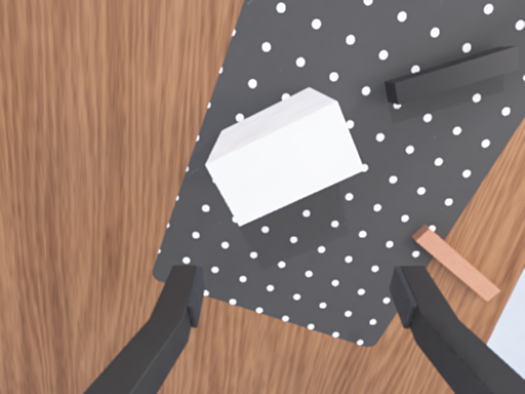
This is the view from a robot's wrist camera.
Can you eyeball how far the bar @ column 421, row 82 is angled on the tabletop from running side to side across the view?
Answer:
17°
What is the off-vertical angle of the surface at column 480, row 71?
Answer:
90°
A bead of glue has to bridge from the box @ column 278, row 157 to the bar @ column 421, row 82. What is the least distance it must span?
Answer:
0.06 m
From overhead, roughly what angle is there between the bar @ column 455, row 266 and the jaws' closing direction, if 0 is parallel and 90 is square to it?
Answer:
40°
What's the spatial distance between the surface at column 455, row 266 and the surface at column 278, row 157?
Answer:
0.26 m
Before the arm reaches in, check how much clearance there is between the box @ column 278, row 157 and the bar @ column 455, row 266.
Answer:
0.14 m
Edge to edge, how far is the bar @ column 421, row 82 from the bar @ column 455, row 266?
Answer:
0.13 m
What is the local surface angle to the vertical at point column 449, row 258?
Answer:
90°
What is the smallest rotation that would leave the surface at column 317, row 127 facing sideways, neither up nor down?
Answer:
90°
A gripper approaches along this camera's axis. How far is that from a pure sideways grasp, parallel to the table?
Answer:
69°
